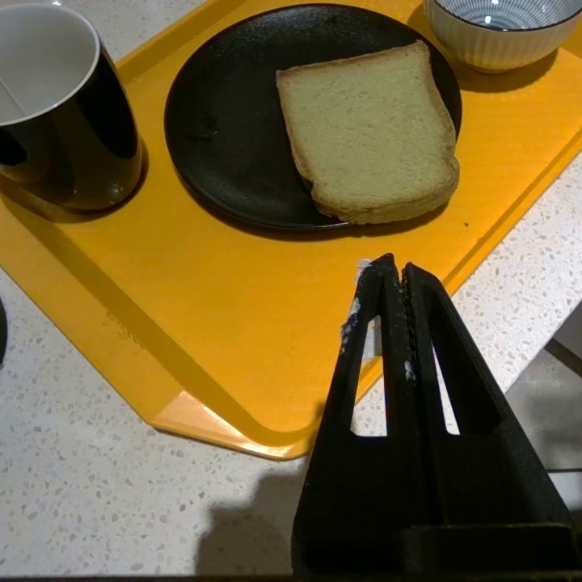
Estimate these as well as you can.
If the robot picked up the pale square bread slice, it would carry it to the small striped bowl at 499,33 by moving it to the right in the frame.
In this photo, the way the pale square bread slice must go, left or right, to reach the round black plate at 222,118 is left.
As the camera sees it, getting the glossy black mug at 21,87 to the pale square bread slice at 369,126 takes a move of 8.2 inches to the right, 0.5 inches down and 1.2 inches forward.
